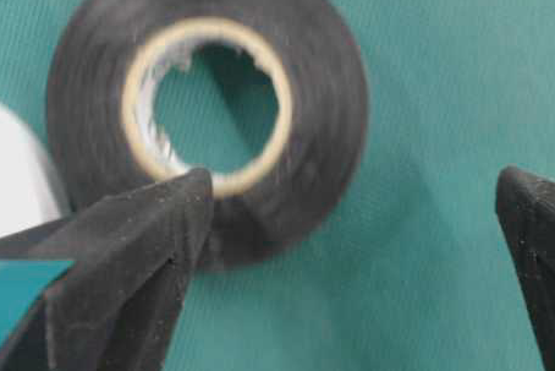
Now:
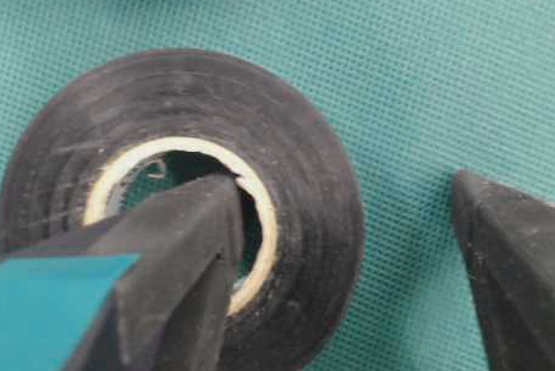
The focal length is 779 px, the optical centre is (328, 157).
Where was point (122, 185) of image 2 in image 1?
[153, 74]
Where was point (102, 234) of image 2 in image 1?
on the gripper
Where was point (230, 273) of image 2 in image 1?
[251, 144]
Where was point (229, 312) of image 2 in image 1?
[251, 179]
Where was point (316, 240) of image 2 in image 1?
[326, 112]
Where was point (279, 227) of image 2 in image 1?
[293, 101]
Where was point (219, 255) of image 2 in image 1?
on the gripper
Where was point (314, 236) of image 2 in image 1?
[325, 109]
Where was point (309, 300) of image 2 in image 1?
[322, 166]
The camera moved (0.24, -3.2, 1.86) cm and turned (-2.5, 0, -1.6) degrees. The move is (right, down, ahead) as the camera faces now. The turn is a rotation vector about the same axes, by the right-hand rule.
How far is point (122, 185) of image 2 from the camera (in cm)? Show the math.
In image 1: (153, 74)
Lens distortion: small
Without the rotation = (153, 74) rotated by (2.5, 0, 1.6) degrees = (155, 35)
Disparity in y = 35 - 185 = -150 px
Pixels from centre = 35 - 157 = -122 px
Depth = (focal length × move down - pixels from centre × move ahead) / disparity = (779 × (-3.2) - (-122) × 1.86) / (-150) = (-2492.8 - (-226.92)) / (-150) = -2265.88 / (-150) = 15.1 cm
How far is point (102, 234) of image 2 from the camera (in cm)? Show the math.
In image 1: it moves with the camera, so can't triangulate
Estimated depth ≈ 11.5 cm
